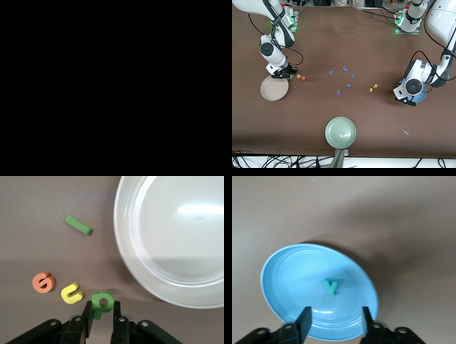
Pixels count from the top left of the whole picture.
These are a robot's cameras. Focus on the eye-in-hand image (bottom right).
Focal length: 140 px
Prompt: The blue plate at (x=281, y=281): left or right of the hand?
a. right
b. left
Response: b.

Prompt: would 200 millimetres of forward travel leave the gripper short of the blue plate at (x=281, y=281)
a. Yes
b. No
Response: b.

